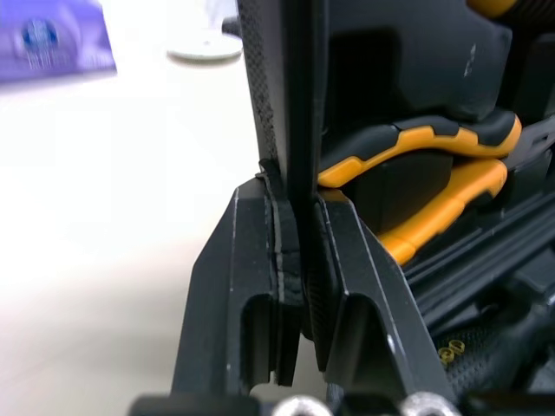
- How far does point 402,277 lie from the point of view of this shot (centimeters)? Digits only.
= 6.2
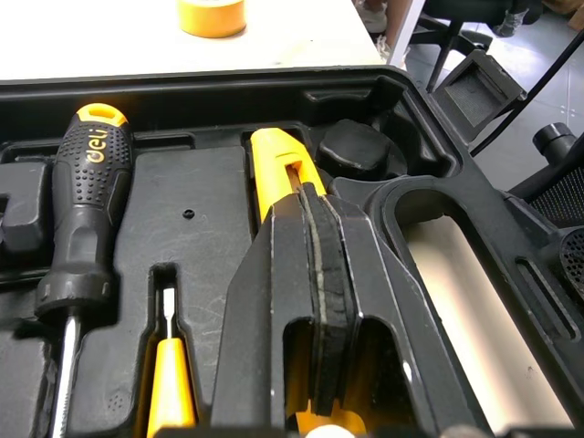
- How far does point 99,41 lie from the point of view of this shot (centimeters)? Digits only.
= 22.5
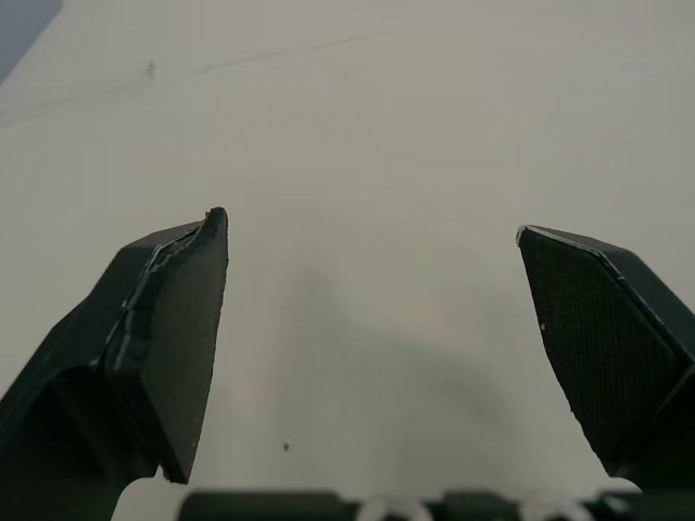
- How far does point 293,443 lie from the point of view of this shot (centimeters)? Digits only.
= 10.4
